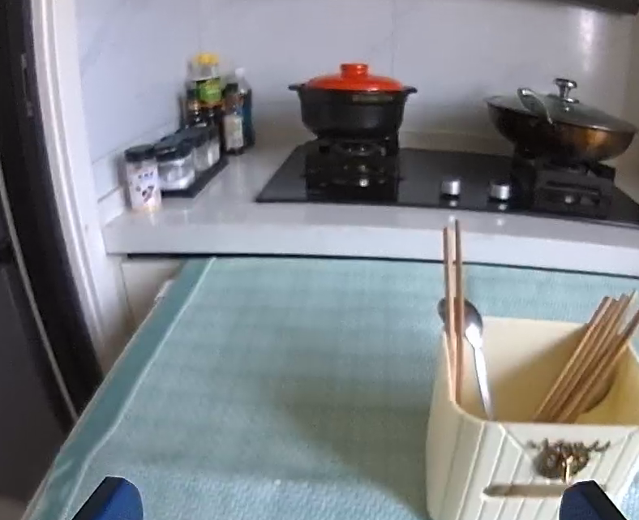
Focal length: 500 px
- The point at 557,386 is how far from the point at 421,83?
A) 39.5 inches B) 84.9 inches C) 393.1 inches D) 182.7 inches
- A
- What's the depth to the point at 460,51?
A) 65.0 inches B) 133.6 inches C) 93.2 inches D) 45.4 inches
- D
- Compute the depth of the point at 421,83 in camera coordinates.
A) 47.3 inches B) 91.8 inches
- A
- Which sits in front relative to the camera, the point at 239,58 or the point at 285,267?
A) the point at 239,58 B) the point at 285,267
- B
